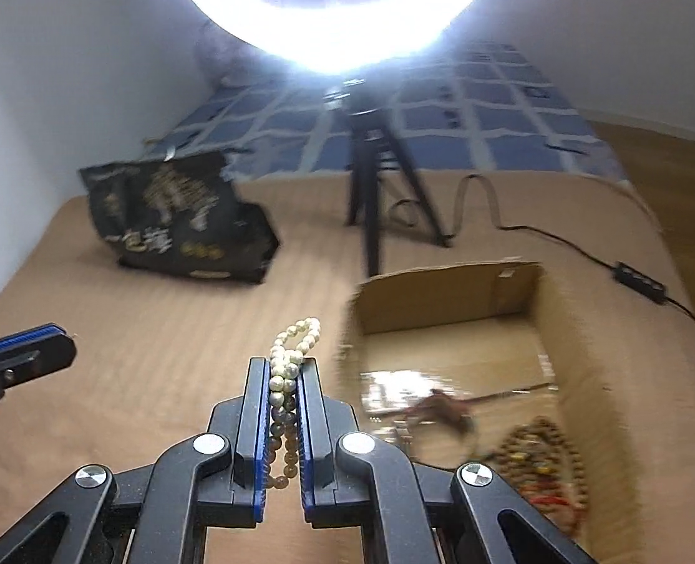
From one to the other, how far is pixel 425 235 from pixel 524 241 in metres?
0.116

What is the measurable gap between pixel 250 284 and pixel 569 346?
314 millimetres

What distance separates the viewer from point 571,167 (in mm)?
509

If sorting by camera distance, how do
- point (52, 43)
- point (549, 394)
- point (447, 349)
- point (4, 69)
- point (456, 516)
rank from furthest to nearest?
1. point (52, 43)
2. point (4, 69)
3. point (447, 349)
4. point (549, 394)
5. point (456, 516)

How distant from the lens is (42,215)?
1.759 ft

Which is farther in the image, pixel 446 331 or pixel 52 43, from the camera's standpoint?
pixel 52 43

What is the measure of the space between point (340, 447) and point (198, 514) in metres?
0.033

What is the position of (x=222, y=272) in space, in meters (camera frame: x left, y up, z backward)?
(0.133, 0.010, -0.394)

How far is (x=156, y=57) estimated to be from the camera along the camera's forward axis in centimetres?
78.5

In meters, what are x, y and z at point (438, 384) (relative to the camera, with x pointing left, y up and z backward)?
(-0.073, -0.079, -0.288)

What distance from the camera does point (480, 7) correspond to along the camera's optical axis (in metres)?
1.103

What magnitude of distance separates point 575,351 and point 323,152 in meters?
0.507

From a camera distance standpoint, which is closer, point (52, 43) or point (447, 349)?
point (447, 349)

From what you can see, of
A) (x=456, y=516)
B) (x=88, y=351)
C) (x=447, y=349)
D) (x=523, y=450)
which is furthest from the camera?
(x=88, y=351)

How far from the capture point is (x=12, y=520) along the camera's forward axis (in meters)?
0.203

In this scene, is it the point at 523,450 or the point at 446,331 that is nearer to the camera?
the point at 523,450

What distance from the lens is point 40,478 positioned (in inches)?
9.47

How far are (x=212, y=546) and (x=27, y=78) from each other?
2.546 ft

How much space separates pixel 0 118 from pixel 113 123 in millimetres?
300

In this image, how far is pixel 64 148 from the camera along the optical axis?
567 mm

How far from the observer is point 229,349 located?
13.46 inches

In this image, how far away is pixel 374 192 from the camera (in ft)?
1.069

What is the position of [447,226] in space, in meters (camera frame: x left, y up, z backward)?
(-0.116, 0.062, -0.429)
